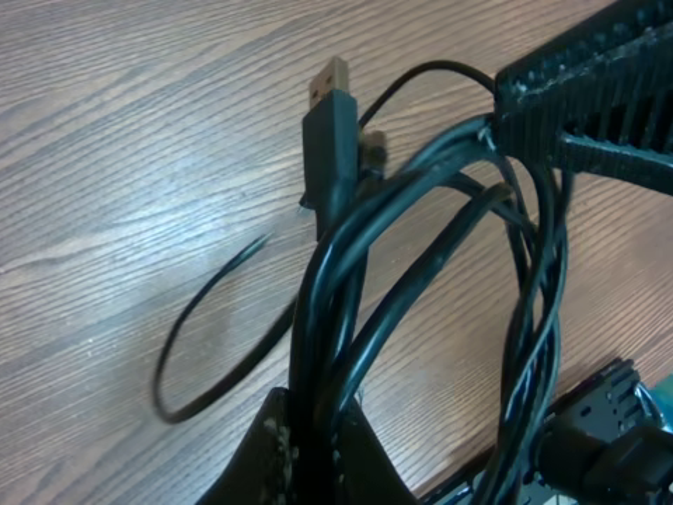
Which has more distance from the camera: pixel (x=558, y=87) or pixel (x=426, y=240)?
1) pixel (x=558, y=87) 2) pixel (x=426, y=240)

2)

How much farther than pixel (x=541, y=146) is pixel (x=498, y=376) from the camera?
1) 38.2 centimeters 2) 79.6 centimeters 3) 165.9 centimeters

1)

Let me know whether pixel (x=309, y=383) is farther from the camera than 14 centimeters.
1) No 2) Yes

1)

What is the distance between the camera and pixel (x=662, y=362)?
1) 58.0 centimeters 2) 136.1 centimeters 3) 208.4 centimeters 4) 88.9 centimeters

1)

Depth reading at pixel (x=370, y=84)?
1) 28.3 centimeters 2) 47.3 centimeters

2)

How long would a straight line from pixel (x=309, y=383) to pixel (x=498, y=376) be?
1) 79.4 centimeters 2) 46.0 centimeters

2)

